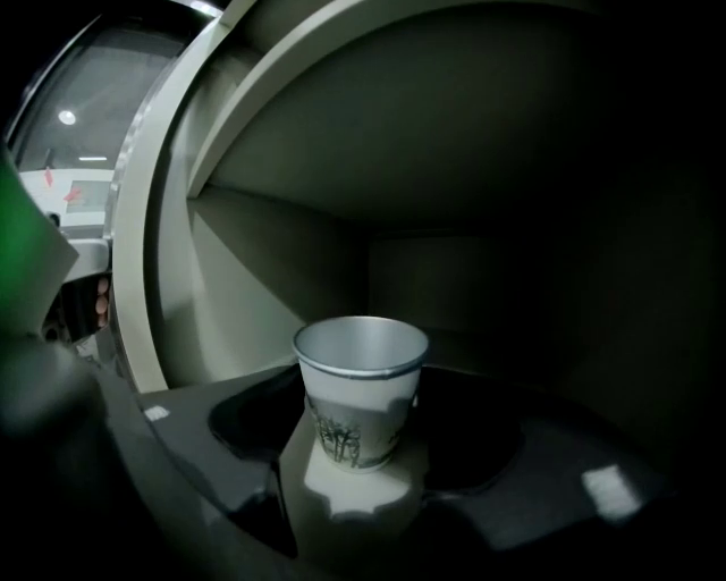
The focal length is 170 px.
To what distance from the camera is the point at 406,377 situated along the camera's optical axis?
0.063 m

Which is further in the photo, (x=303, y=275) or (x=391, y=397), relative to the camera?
(x=303, y=275)

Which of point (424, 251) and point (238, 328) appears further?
point (424, 251)

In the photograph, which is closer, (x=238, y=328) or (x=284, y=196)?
(x=238, y=328)

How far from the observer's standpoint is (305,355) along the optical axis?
6.6 centimetres

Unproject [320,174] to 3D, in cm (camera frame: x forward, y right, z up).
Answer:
(14.1, -4.0, 10.4)

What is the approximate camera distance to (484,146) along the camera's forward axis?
0.286ft

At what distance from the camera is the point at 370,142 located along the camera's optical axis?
0.100 metres

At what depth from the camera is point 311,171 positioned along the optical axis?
0.444ft

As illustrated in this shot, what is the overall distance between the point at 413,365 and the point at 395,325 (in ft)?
0.118

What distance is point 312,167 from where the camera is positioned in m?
0.128

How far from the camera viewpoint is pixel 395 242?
0.350 metres

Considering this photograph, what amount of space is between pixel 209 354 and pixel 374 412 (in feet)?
0.580

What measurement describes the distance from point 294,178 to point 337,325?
0.472ft

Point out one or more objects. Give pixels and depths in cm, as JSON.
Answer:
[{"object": "white paper cup", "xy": [360, 392], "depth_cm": 5.9}]

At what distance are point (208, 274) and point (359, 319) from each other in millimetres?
139

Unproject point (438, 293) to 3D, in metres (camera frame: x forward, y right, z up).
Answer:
(0.314, 0.145, -0.014)

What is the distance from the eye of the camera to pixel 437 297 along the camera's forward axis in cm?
31.6
